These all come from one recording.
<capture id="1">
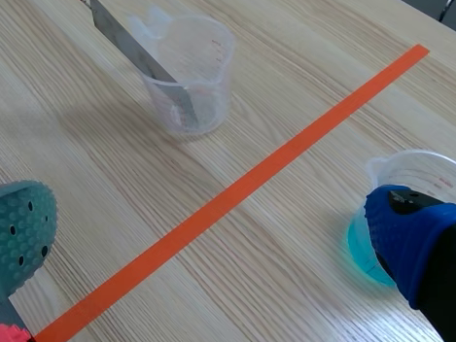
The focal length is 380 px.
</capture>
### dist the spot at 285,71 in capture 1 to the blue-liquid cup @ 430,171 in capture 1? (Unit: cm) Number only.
22.2

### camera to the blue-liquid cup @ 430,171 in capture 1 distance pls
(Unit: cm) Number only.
29.5

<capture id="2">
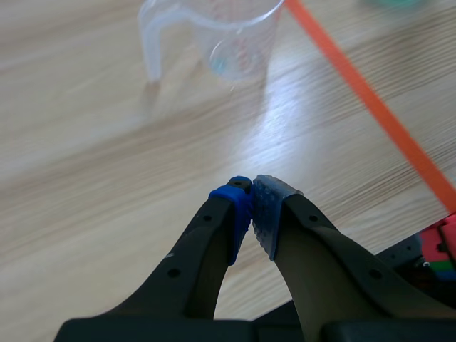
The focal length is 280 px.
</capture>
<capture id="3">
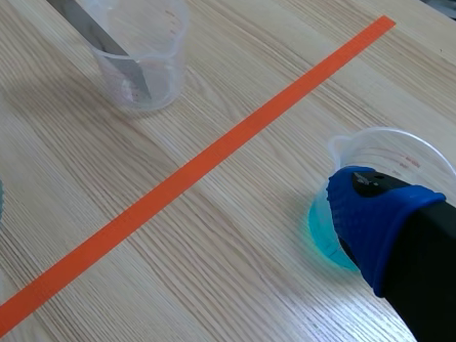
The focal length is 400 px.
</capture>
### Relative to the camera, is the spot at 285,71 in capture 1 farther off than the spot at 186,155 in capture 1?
yep

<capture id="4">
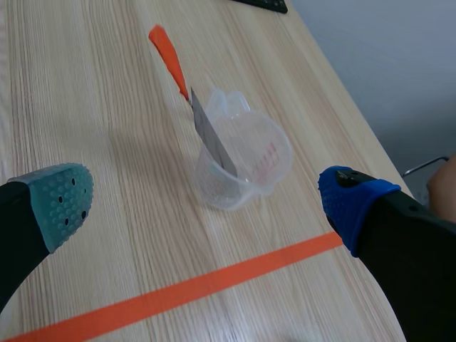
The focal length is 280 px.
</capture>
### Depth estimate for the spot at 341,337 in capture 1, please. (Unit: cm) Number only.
29.4

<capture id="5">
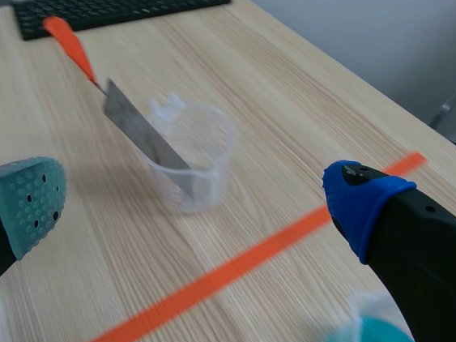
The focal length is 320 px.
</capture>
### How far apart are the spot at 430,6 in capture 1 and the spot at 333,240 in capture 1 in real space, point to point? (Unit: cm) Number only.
90.7

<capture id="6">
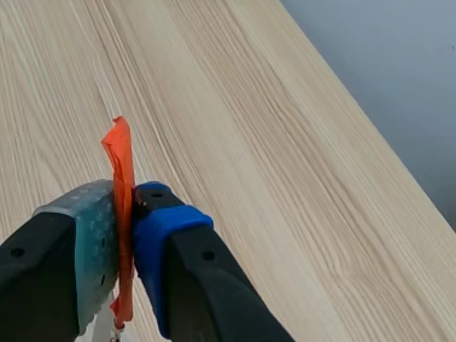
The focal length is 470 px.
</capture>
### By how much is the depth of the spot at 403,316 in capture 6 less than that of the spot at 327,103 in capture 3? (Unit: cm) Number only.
6.8

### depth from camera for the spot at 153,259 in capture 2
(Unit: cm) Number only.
23.2

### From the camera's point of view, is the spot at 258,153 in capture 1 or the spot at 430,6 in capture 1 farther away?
spot at 430,6 in capture 1

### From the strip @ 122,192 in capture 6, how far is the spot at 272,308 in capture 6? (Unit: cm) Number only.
23.3

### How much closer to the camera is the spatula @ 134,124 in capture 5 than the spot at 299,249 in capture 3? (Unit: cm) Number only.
5.8

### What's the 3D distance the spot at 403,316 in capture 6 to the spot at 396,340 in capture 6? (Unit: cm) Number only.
2.2

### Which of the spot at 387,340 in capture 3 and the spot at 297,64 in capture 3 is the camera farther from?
spot at 297,64 in capture 3

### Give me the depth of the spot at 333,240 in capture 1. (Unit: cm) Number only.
33.9

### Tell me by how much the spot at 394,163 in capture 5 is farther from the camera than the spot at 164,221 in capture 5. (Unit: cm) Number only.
7.8

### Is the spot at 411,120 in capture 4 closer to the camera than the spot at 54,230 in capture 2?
nope

